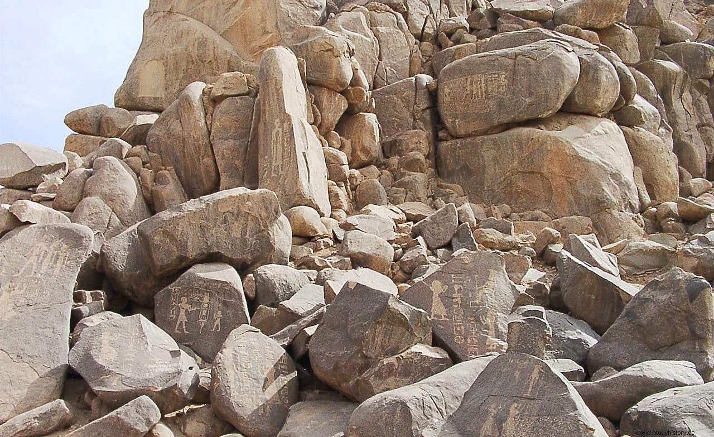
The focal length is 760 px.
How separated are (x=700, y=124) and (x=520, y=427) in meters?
10.2

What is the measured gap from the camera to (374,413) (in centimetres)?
403

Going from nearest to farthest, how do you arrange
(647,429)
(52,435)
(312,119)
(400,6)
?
1. (647,429)
2. (52,435)
3. (312,119)
4. (400,6)

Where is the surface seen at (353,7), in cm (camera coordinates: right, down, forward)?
(-5, -320, 1152)

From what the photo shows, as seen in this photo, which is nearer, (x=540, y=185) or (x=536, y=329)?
(x=536, y=329)

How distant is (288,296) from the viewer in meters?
6.13

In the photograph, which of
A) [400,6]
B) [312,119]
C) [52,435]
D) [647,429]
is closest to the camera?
[647,429]

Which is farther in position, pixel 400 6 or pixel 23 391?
pixel 400 6

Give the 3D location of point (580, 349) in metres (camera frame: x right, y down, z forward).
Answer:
(1.53, 0.90, 5.21)

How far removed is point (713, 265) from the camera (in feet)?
21.6

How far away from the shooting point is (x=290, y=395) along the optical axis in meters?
4.90

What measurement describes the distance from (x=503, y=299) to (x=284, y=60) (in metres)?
4.18

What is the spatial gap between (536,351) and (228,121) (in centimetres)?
503

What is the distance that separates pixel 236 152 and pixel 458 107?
3.18 m

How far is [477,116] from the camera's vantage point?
32.0ft

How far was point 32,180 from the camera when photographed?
7676 millimetres

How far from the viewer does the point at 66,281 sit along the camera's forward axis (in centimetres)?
565

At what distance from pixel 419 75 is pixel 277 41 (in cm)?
208

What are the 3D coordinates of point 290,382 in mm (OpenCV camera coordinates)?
(-435, 1071, 4965)

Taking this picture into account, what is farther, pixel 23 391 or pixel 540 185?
pixel 540 185

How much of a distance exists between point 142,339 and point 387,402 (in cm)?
188

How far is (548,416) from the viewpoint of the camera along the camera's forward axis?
356 centimetres

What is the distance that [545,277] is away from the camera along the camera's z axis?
6867mm
